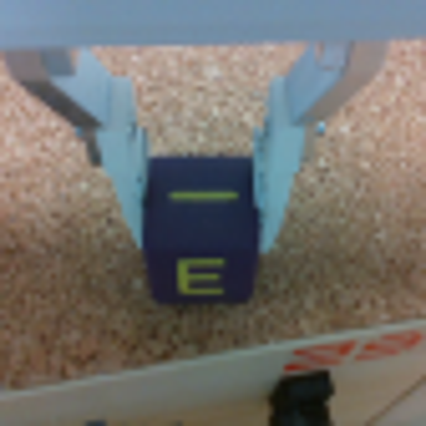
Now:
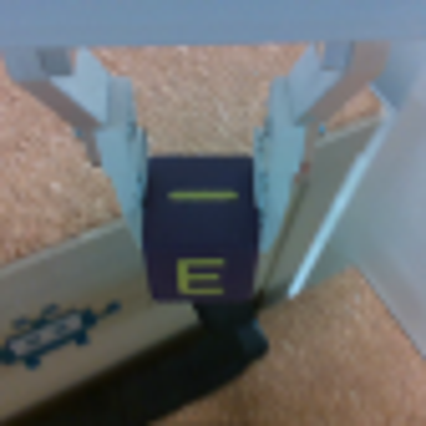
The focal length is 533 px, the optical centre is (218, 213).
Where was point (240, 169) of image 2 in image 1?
moved
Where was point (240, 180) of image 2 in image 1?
moved
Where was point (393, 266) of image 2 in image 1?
out of view
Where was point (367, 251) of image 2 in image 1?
out of view
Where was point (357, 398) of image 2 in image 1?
out of view
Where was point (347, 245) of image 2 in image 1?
out of view
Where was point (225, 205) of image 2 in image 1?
moved
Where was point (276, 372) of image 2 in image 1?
out of view
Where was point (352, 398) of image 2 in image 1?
out of view
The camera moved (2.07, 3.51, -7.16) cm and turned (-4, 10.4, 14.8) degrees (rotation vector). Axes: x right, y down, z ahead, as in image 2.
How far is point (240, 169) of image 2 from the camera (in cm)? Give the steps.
Same point in image 1: it moved, so can't triangulate
Depth by eye ≈ 18.3 cm
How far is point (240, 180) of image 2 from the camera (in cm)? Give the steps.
Same point in image 1: it moved, so can't triangulate
Depth by eye ≈ 18.1 cm
